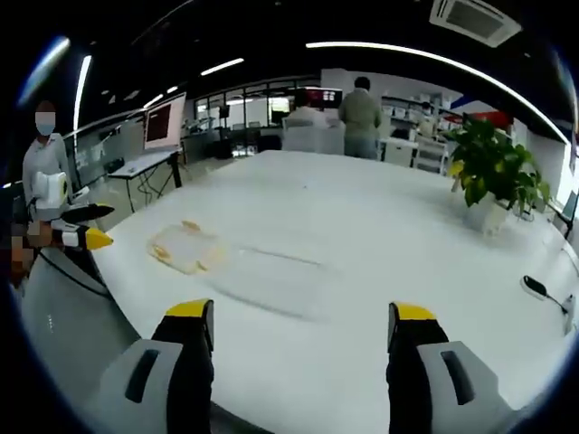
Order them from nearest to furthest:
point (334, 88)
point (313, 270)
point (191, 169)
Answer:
point (313, 270)
point (191, 169)
point (334, 88)

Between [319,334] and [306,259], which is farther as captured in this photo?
[306,259]

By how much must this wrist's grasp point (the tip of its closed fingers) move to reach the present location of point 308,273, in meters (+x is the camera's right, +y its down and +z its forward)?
(0.007, 0.032, 0.176)

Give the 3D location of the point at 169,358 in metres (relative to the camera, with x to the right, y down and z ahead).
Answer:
(-0.050, 0.055, 0.048)

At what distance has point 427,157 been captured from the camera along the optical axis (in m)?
2.441

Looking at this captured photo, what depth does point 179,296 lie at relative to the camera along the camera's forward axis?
248 mm

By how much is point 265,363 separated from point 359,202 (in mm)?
476

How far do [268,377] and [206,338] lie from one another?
0.464ft

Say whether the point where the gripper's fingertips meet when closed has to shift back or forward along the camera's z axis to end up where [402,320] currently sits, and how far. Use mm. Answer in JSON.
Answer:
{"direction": "back", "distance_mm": 48}

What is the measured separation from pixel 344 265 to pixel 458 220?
1.475ft

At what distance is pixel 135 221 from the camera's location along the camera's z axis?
454mm

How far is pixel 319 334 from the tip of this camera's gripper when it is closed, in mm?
121

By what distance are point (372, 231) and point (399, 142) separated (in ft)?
9.449

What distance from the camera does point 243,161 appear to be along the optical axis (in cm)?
102.0

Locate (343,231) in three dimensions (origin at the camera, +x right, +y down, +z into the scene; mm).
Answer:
(101, 24, 410)

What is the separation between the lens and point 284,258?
0.337 metres

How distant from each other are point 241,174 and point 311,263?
61.4cm

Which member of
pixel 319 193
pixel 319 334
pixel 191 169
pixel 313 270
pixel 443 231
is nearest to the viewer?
pixel 319 334

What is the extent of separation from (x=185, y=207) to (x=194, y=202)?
36 millimetres

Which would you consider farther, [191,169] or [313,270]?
[191,169]

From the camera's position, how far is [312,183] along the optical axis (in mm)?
674

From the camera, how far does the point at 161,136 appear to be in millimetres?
654

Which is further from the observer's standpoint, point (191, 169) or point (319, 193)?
point (191, 169)

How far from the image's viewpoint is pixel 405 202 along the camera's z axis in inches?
21.25

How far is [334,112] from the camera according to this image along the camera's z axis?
3180 mm

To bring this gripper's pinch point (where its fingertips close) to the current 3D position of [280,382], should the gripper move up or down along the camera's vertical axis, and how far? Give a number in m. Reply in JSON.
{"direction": "down", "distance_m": 0.123}

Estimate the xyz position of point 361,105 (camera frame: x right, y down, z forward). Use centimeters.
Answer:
(84.9, -151.7, 210.5)
